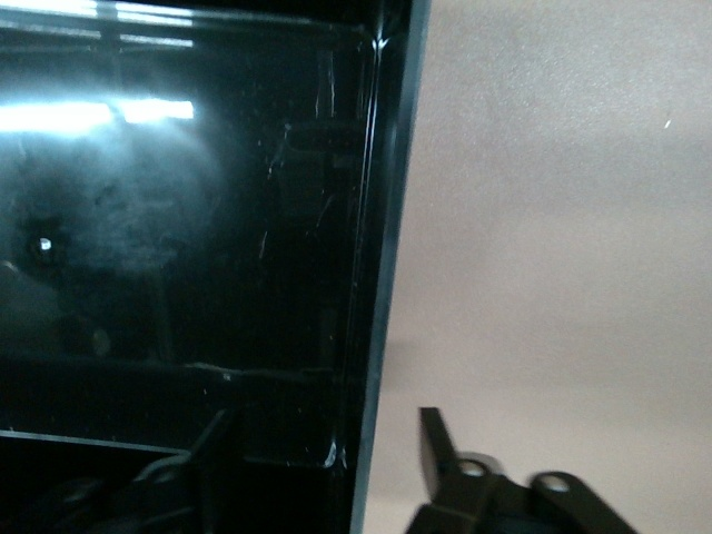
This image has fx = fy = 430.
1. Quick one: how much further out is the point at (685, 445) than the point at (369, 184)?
roughly 4.0 centimeters
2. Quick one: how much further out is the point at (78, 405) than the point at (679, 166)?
roughly 5.0 centimeters
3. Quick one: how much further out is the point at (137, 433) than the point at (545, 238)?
roughly 4.4 centimeters
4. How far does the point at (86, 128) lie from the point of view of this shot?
roughly 18.6 centimeters
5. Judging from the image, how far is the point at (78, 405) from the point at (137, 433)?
roughly 3.5 centimeters
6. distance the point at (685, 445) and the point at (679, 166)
roughly 14.7 centimeters
